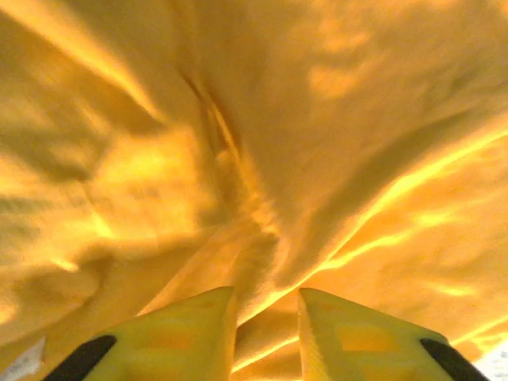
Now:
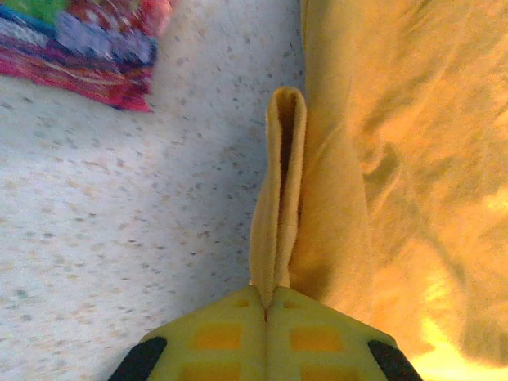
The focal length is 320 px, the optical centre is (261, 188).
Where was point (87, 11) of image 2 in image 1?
out of view
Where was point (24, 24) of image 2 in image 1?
out of view
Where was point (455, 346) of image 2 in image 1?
out of view
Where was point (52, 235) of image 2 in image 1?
out of view
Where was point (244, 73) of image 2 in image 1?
out of view
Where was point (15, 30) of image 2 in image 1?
out of view
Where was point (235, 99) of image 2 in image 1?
out of view
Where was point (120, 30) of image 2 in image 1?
out of view
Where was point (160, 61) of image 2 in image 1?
out of view
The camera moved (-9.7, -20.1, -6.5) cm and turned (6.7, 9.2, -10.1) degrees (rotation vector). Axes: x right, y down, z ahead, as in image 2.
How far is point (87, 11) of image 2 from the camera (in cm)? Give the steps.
In image 1: out of view, so can't triangulate
Depth ≈ 11.5 cm
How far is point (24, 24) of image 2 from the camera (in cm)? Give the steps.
In image 1: out of view, so can't triangulate
Depth ≈ 11.3 cm
